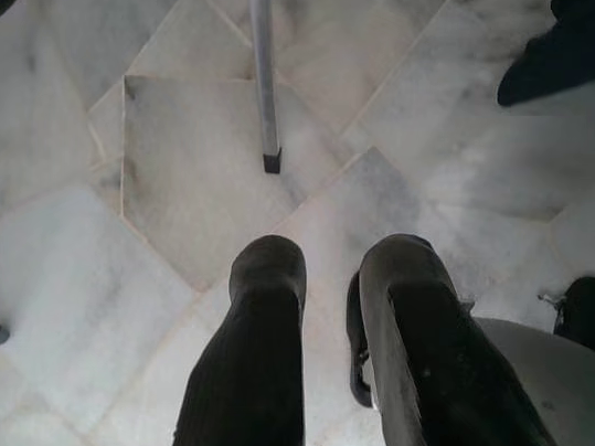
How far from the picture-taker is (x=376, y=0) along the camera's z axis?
60.7 centimetres

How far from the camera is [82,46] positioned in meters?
0.63

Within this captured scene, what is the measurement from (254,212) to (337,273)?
0.14 m

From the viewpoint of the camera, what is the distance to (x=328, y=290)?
0.61 metres

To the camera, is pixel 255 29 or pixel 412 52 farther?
pixel 412 52

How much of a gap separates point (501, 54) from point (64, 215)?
25.58 inches

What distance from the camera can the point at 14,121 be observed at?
0.64 meters

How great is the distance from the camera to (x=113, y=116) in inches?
24.79

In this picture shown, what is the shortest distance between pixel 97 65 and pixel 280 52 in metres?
0.26

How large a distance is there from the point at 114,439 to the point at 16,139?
0.46 metres

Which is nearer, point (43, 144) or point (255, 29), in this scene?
point (255, 29)

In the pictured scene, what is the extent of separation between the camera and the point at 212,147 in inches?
24.41

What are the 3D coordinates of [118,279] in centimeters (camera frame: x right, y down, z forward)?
(-25.6, 8.3, 62.9)

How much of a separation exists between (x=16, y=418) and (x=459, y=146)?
75.4cm

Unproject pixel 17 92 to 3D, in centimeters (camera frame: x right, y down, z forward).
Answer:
(-40.3, -18.8, 63.9)

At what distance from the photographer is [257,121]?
0.61 metres

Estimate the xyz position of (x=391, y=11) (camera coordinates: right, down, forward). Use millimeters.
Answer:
(128, -286, 606)

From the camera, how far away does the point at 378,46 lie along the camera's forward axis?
60.7cm

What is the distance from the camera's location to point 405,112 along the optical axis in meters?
0.60

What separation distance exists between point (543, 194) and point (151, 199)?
54.1 centimetres
